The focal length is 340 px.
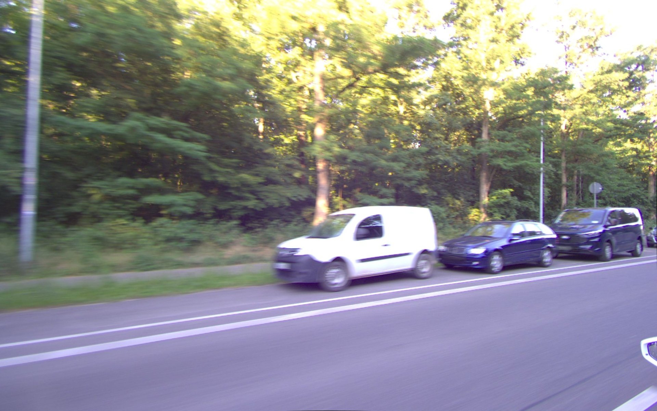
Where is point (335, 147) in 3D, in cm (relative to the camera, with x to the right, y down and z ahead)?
(19, -257, 1495)

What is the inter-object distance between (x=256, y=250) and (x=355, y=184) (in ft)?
25.7

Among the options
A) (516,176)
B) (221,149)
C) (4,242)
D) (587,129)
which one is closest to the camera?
(4,242)

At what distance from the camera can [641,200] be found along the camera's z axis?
35.0 m

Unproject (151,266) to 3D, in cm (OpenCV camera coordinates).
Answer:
(-531, 167, 996)

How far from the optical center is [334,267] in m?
7.14

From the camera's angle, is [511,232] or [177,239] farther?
[177,239]

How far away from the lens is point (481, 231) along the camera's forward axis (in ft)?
37.8

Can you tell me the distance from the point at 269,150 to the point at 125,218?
6256 mm

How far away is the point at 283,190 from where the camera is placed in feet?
47.6

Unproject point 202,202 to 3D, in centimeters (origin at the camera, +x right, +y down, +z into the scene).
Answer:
(-500, -21, 1314)

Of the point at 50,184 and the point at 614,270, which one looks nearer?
the point at 614,270

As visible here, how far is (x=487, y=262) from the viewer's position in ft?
29.9

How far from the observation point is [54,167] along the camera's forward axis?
1032cm

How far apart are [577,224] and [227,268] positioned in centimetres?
1252

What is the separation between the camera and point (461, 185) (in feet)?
73.8

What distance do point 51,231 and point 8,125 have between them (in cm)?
306

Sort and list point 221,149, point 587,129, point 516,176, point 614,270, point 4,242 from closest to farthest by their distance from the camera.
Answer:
1. point 4,242
2. point 614,270
3. point 221,149
4. point 516,176
5. point 587,129

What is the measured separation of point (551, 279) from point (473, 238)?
2.24 metres

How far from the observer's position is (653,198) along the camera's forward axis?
35.0 meters

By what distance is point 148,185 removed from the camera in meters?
12.2

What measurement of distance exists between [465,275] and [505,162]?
13960 millimetres

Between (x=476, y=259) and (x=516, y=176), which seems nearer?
(x=476, y=259)
